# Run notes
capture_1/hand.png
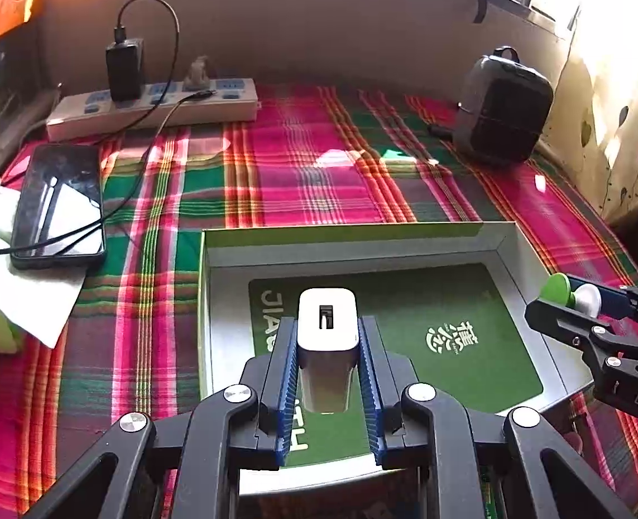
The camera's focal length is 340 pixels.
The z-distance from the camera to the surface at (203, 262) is 19.1 centimetres.
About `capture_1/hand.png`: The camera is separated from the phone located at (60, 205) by 20.9 centimetres.
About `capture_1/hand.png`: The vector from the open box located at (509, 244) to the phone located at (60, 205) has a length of 36.6 centimetres.
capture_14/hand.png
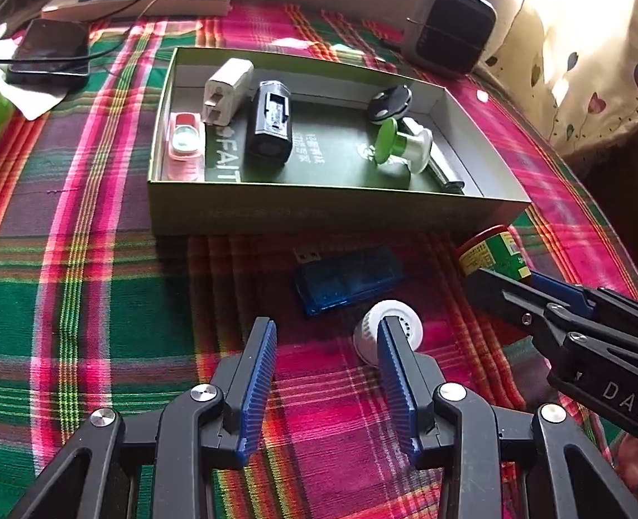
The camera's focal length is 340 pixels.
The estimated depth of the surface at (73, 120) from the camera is 17.8 centimetres.
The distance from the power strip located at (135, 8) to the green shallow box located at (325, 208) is 37.7 centimetres.
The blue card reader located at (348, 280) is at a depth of 15.6 centimetres.
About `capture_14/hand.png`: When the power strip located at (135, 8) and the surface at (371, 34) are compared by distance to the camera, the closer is the power strip located at (135, 8).
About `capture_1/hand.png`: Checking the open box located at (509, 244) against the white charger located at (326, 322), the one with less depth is the white charger.
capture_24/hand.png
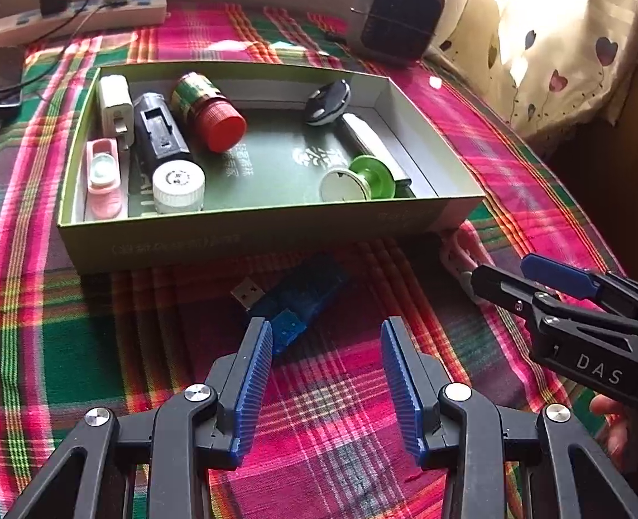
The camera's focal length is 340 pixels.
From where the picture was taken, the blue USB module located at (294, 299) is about 15.0 centimetres away.
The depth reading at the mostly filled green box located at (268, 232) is 15.8 centimetres.
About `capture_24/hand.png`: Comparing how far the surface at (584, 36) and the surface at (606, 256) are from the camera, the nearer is the surface at (606, 256).
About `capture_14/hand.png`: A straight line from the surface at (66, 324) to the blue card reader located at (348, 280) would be 12.9 centimetres long.
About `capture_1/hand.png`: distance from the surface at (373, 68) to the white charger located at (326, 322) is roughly 48.9 centimetres
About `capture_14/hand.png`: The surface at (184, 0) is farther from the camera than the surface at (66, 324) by 19.1 centimetres.
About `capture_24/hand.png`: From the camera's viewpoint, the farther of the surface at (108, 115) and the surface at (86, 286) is the surface at (108, 115).
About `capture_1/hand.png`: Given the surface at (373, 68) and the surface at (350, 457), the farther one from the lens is the surface at (373, 68).
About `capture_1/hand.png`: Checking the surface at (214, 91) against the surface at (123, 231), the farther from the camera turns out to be the surface at (214, 91).
